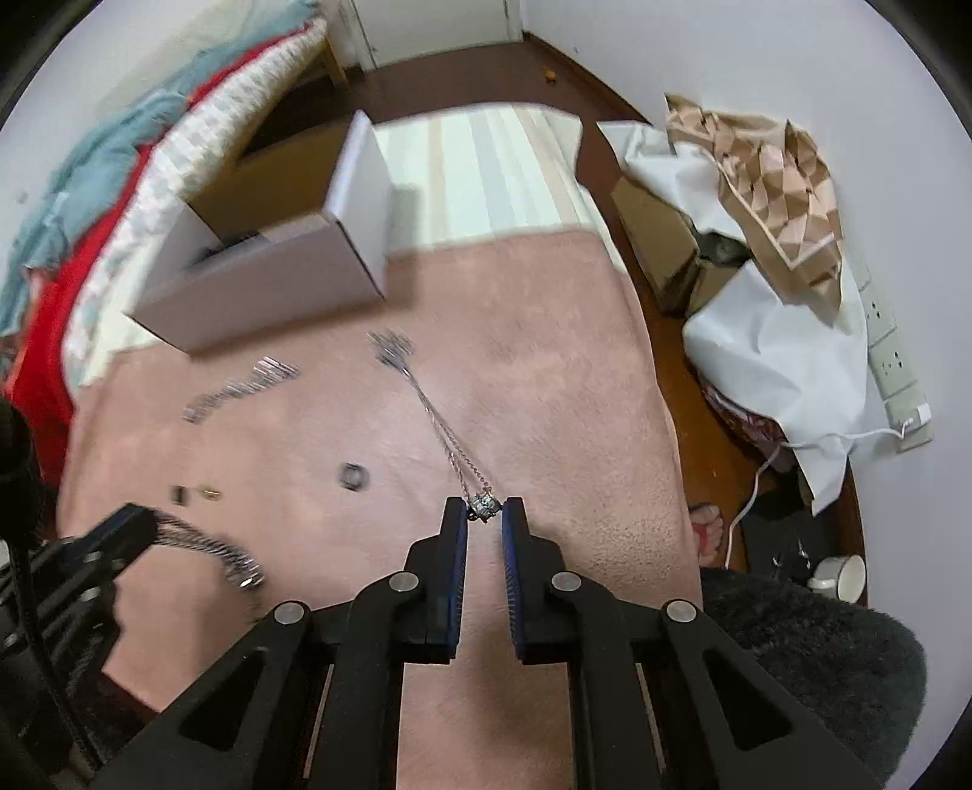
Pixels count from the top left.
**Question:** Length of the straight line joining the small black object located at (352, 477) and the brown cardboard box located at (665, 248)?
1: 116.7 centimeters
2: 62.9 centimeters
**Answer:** 2

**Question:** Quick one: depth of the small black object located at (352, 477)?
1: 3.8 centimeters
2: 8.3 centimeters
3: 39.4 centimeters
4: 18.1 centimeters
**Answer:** 4

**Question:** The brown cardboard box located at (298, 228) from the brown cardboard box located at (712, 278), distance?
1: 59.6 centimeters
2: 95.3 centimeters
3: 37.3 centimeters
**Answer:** 1

